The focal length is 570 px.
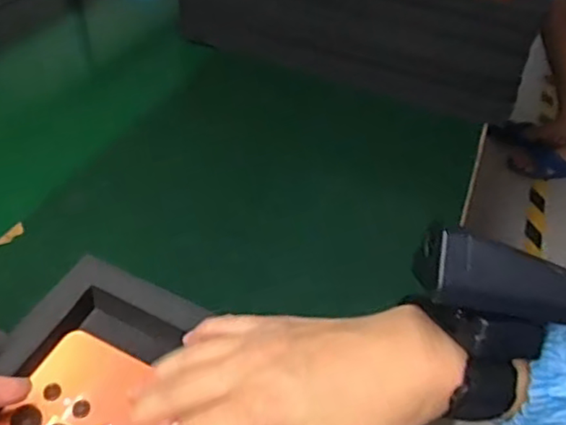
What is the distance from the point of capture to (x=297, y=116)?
0.915m

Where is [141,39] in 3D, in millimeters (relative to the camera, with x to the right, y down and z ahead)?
(-534, -655, 2050)

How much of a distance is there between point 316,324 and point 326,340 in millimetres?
21

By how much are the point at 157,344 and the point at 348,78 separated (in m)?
0.578

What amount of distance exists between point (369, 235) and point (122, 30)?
149.1cm

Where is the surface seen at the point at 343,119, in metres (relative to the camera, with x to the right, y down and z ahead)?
(0.090, -0.147, 0.884)

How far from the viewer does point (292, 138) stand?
3.083 ft

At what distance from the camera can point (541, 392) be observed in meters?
0.278

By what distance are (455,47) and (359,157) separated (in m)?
0.244

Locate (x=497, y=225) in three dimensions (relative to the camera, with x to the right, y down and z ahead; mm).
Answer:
(564, 19, 1626)

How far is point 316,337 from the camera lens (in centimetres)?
29.2

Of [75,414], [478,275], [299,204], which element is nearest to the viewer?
[478,275]

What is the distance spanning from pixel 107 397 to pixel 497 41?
56.6cm

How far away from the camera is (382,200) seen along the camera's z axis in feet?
2.997

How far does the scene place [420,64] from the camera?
0.760 metres

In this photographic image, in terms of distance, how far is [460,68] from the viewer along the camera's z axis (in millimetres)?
724

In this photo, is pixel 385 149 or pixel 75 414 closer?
pixel 75 414

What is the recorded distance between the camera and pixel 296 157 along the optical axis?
0.951m

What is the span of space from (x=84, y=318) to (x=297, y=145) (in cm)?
61.7

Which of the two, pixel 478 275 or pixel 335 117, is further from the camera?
pixel 335 117

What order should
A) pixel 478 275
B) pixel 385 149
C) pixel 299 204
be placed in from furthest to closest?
pixel 299 204, pixel 385 149, pixel 478 275

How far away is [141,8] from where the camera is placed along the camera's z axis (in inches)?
77.71

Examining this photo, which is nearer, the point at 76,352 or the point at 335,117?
the point at 76,352
